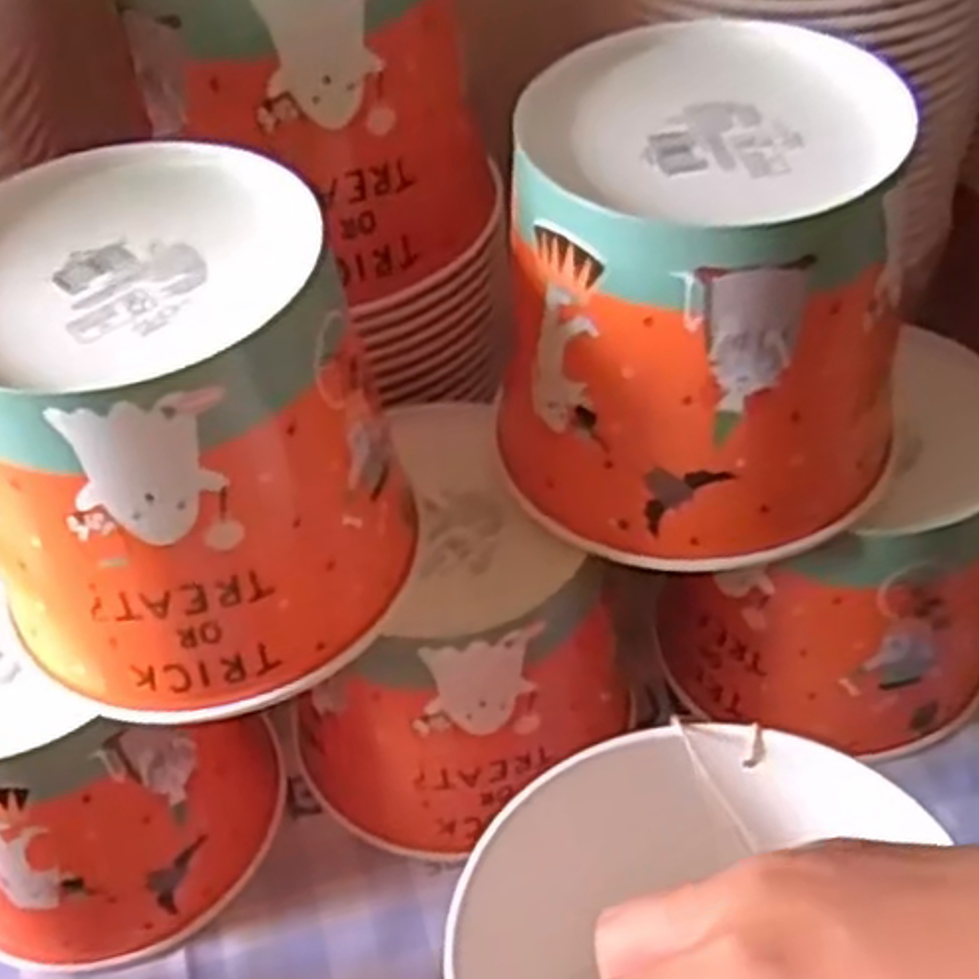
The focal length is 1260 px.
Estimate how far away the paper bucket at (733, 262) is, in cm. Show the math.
Edge pixels: (708, 17), (708, 570)
Actual size ≈ 20.2 cm
Apparent size = 570 − 17 = 553 px
Distance = focal length × actual size / apparent size = 1260 × 20.2 / 553 = 46.0 cm
